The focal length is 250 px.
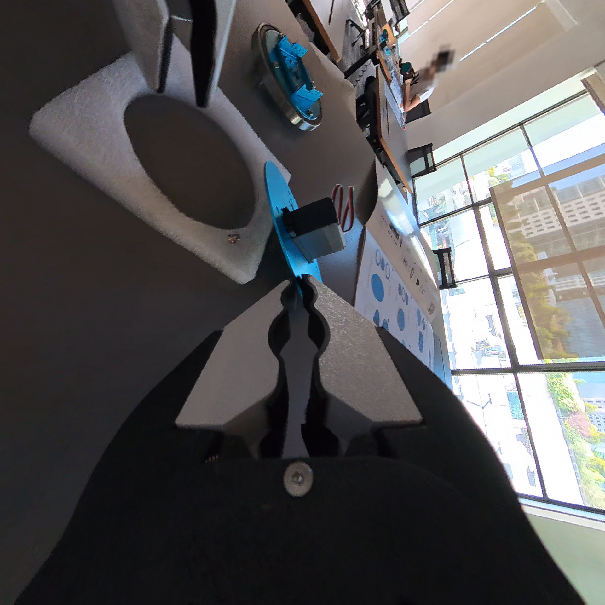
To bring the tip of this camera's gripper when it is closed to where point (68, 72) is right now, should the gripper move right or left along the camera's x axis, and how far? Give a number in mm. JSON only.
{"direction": "left", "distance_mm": 110}

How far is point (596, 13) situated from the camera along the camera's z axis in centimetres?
323.7

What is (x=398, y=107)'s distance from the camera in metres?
3.053

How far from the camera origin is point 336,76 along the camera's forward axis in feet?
3.994

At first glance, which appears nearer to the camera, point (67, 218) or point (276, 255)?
point (67, 218)

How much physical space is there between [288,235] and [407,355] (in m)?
0.104

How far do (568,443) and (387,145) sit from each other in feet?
10.592

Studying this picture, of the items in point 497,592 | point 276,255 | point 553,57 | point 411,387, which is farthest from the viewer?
point 553,57

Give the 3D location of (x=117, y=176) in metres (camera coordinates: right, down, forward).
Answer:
(-0.089, -0.061, 0.123)

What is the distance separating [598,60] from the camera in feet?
10.046

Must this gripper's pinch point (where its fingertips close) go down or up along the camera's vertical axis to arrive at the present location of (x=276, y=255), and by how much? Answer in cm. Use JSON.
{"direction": "up", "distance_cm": 2.6}

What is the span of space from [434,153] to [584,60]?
70.36 inches

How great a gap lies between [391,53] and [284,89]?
14.125ft

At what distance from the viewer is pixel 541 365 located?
266.4 cm

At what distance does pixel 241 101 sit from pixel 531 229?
4.222 m

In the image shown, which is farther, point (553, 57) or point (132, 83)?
point (553, 57)

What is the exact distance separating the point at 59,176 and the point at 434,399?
168 millimetres

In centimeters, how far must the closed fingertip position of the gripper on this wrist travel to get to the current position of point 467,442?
11.2

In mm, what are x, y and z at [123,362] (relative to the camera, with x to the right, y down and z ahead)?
(-80, 27, 114)

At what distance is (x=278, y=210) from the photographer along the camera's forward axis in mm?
156

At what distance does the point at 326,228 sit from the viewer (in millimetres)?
156

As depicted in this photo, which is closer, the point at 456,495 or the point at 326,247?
the point at 456,495

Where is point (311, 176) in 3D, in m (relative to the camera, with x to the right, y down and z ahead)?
(0.010, -0.138, 0.278)

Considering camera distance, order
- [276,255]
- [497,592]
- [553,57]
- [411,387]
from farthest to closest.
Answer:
[553,57] > [276,255] > [411,387] > [497,592]

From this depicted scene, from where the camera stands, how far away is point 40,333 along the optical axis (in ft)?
0.315

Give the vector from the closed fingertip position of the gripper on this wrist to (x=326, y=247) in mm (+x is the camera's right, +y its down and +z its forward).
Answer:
(17, -23, 15)

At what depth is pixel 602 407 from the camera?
2.312 meters
